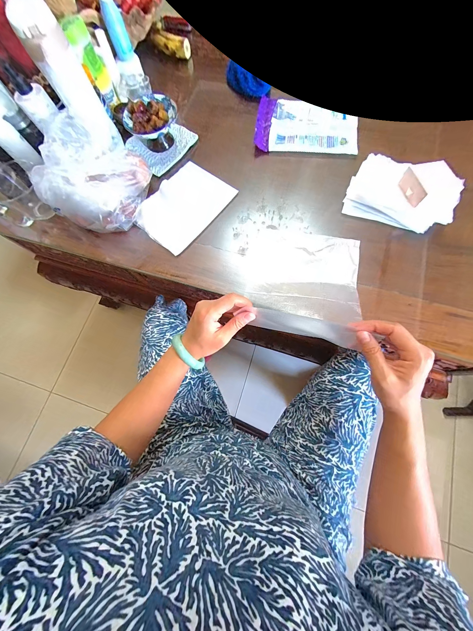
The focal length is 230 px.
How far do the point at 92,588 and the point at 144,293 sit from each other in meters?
0.624

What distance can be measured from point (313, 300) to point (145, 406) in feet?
1.053

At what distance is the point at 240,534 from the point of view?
21.7 cm

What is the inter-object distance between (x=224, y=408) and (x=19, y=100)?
737mm

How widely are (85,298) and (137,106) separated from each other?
33.80 inches

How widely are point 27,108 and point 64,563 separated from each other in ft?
2.137

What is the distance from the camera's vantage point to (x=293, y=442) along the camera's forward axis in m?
0.465

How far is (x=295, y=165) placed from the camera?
0.522 metres

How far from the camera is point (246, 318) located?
0.326m

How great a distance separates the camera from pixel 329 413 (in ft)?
1.439

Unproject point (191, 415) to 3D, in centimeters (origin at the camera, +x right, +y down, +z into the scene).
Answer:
(-9.7, 21.6, 49.3)

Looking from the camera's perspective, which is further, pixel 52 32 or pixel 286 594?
pixel 52 32

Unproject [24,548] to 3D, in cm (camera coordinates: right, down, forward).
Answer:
(-14.4, 15.9, 15.6)

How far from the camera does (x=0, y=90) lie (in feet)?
1.335

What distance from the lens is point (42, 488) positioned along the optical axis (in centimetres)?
22.0

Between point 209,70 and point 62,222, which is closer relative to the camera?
point 62,222

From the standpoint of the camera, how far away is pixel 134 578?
6.15 inches

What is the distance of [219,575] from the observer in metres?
0.176

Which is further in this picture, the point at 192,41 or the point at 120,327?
the point at 120,327

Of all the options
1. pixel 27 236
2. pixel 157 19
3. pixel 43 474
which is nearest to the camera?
pixel 43 474

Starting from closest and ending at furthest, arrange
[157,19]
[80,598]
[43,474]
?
[80,598] → [43,474] → [157,19]

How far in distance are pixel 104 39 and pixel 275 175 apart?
50.2cm

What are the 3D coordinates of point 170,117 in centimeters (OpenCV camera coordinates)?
(-14.6, -43.6, 50.5)
